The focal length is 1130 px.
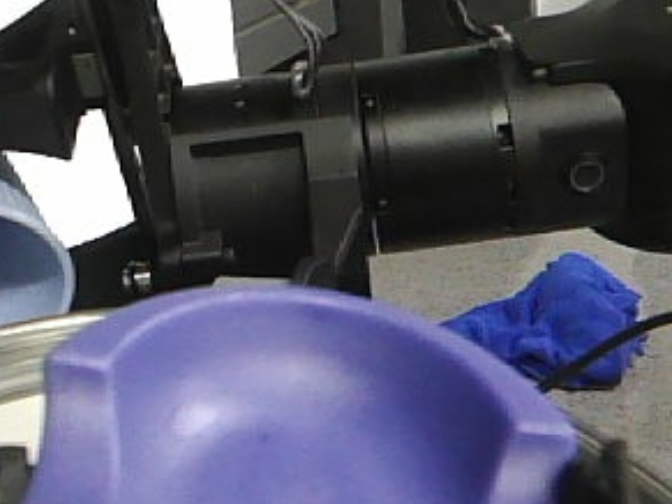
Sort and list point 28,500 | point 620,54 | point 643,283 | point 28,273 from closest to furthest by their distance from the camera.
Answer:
point 28,500 < point 620,54 < point 28,273 < point 643,283

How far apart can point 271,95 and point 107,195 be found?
1.609ft

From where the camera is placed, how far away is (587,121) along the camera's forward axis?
0.296 metres

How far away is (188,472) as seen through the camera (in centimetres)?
11.7

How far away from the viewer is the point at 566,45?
30.6 centimetres

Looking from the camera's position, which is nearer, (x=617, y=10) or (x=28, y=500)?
(x=28, y=500)

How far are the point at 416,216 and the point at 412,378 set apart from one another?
0.181m

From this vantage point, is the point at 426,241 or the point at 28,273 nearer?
the point at 426,241

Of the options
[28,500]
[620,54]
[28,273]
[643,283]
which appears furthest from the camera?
[643,283]

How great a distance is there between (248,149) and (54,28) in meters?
0.059

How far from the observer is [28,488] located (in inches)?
4.19

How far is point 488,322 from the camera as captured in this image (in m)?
0.858

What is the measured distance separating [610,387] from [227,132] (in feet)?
1.836

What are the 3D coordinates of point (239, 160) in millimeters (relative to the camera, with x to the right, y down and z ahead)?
(-26, -24, 301)

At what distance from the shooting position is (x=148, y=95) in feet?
0.938

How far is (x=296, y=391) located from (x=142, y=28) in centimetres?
17.4

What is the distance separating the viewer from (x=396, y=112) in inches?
11.82

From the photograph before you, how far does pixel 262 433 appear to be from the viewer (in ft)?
0.401

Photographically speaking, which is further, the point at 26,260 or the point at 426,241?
the point at 26,260

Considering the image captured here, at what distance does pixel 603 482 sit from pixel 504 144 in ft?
0.645

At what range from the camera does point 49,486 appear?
107 mm

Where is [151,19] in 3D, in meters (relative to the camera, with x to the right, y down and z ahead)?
(-0.047, -0.060, 0.288)

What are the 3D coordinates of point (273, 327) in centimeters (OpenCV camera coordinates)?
(-0.7, 0.8, 12.9)
